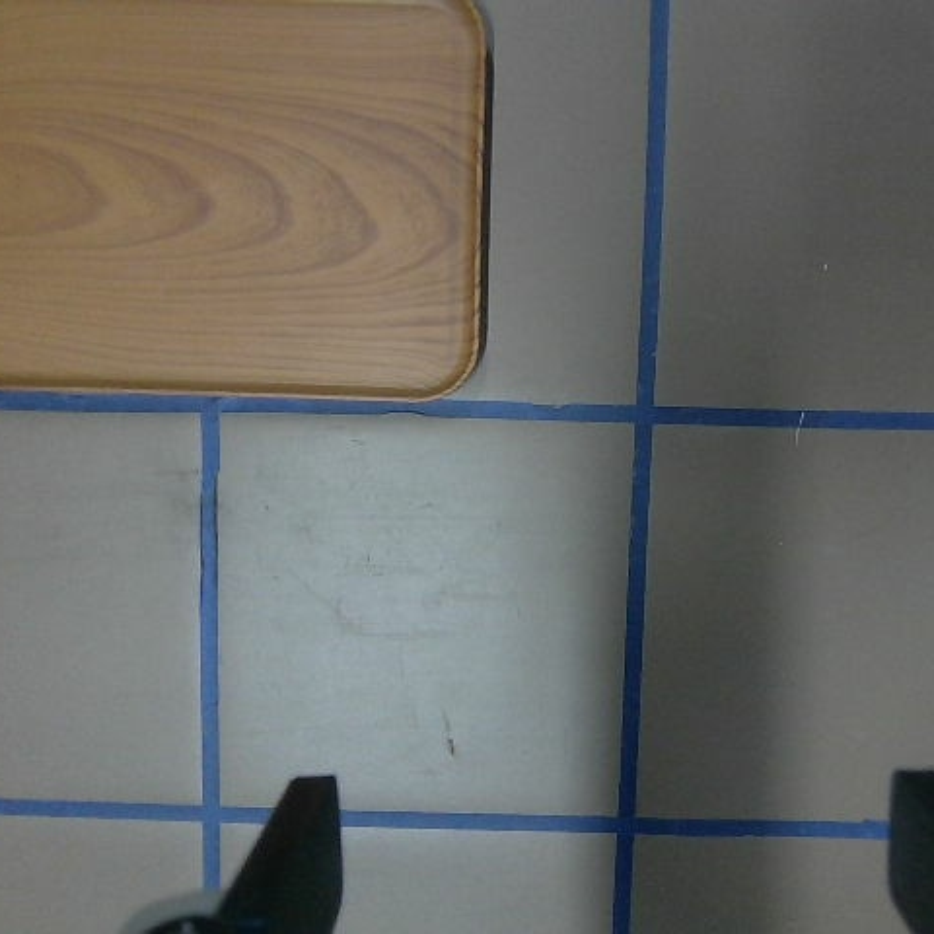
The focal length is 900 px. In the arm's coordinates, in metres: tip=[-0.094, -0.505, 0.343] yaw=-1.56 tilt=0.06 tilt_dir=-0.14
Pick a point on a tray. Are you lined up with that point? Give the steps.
Tray: pixel (176, 195)
Going straight down, the gripper lands at: (560, 542)
Gap right in the image ~ -0.203 m
Gap up in the image ~ 0.194 m
Image right, in the arm's axes = (cos(yaw), sin(yaw)) = (cos(-1.56), sin(-1.56)) = (0.011, -1.000)
Image up, in the arm's axes = (-sin(yaw), cos(yaw)) = (1.000, 0.011)
Move = gap right * image right + gap up * image up = -0.203 * (0.011, -1.000) + 0.194 * (1.000, 0.011) = (0.192, 0.205) m
Target = tip + move = (-0.094, -0.505) + (0.192, 0.205) = (0.098, -0.300) m
Length of the move = sqrt(0.192**2 + 0.205**2) = 0.281 m
Lined up (within 0.02 m)? 0.281 >= 0.02, so no
